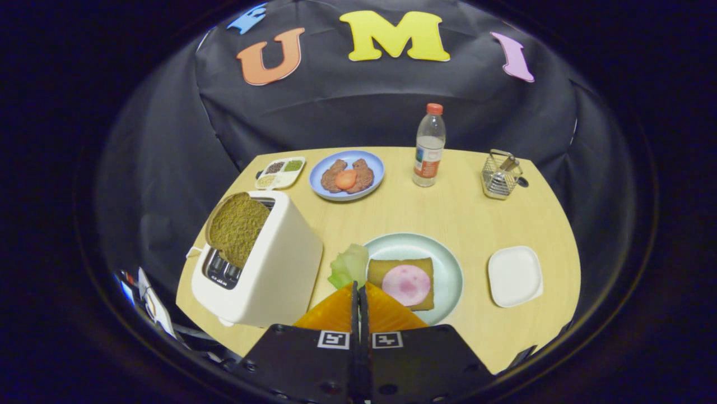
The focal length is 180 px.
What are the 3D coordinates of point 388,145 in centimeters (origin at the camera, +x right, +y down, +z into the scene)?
(9.9, -27.3, 68.3)

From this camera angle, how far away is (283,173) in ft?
1.66

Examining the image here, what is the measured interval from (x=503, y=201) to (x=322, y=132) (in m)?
0.69

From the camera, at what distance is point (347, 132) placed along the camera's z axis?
0.65 m

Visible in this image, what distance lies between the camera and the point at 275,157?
0.62 metres

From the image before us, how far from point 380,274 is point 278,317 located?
0.17 m

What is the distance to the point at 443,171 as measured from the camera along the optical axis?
0.47m

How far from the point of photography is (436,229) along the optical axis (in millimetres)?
343

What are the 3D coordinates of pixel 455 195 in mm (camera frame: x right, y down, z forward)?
(226, -27, 405)

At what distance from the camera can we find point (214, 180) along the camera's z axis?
24.80 inches

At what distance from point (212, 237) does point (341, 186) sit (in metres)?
0.33

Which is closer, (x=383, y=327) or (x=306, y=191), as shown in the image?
(x=383, y=327)

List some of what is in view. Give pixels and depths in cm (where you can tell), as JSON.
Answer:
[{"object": "wire basket", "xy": [500, 175]}, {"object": "plastic bottle", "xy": [429, 147], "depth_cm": 33.8}, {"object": "small divided dish", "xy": [280, 172], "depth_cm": 51.1}, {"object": "small white square tray", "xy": [514, 276]}, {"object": "tomato slice", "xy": [345, 179], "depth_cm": 44.0}, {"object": "pale green plate", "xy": [446, 263], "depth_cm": 27.1}]

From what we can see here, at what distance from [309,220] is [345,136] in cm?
44.4

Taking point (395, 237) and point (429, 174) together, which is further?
point (429, 174)

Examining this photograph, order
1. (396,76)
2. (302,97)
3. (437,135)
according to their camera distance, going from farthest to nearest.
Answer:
(302,97) → (396,76) → (437,135)

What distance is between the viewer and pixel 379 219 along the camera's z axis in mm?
380

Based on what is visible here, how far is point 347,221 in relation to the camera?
0.38 metres
